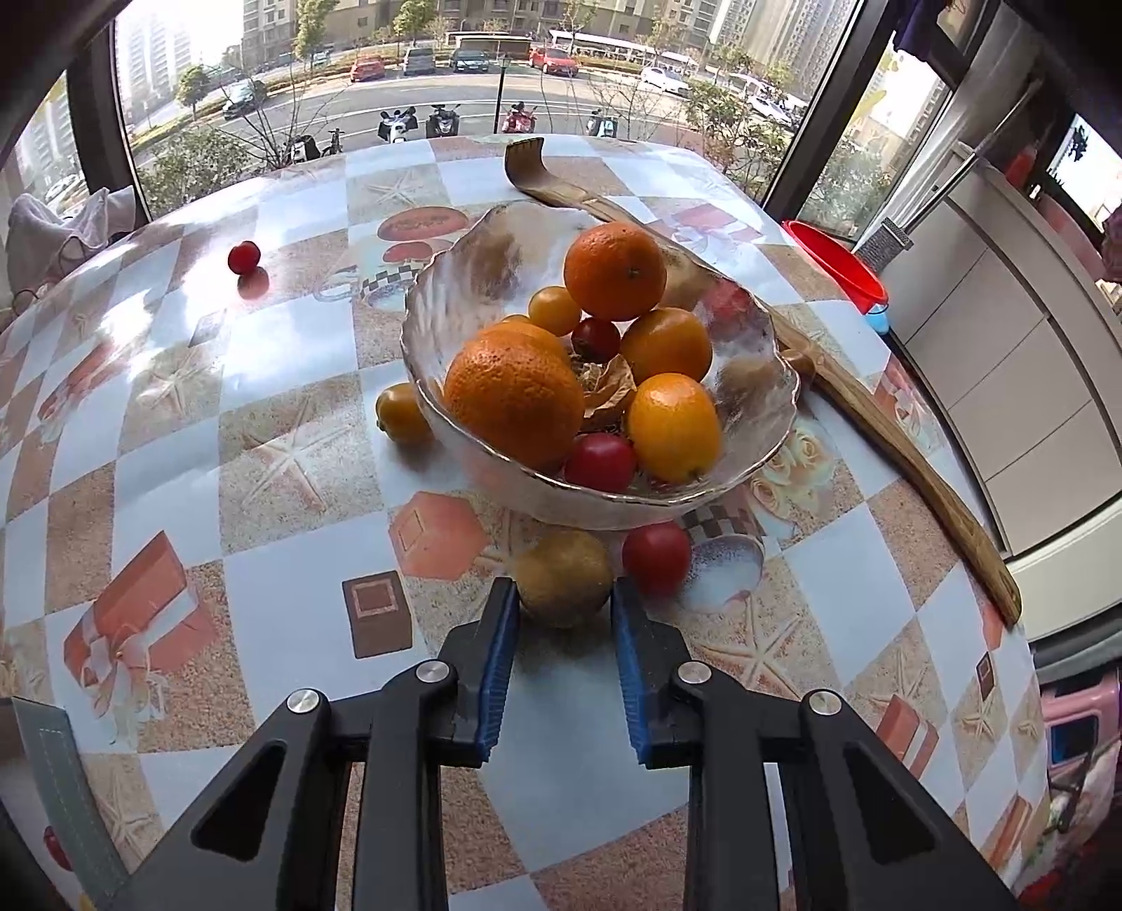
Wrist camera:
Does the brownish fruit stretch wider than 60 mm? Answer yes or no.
no
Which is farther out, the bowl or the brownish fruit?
the bowl
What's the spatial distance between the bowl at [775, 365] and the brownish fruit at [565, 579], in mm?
approximately 103 mm
